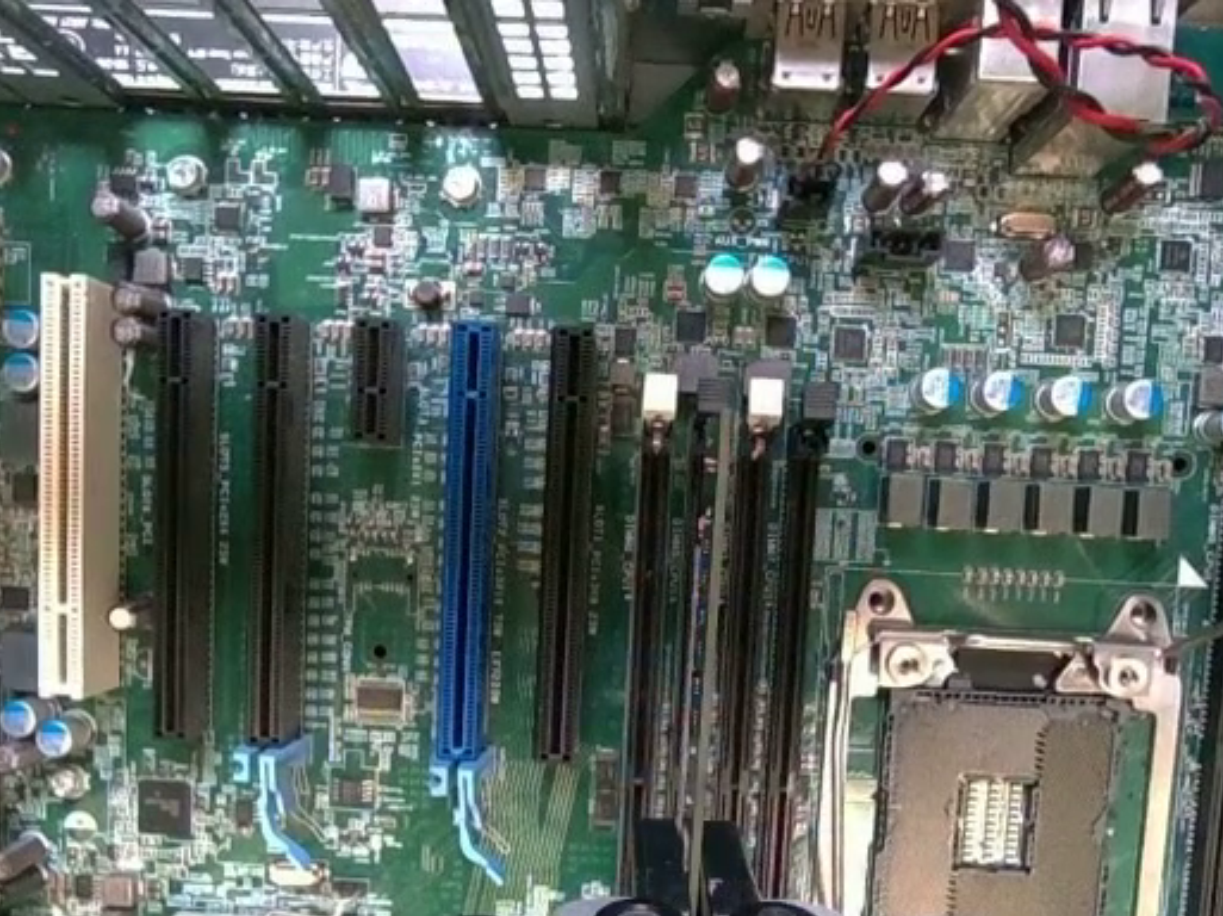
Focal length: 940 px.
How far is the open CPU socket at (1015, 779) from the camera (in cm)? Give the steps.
Actual size ≈ 7.6 cm
Opposite edges: (826, 764), (1170, 792)
Apparent size = √((1170 - 826)² + (792 - 764)²) = 345 px
Depth = focal length · actual size / apparent size = 940 · 7.6 / 345 = 20.7 cm
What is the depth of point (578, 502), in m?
0.20
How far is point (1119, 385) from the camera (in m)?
0.20
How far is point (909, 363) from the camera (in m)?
0.20
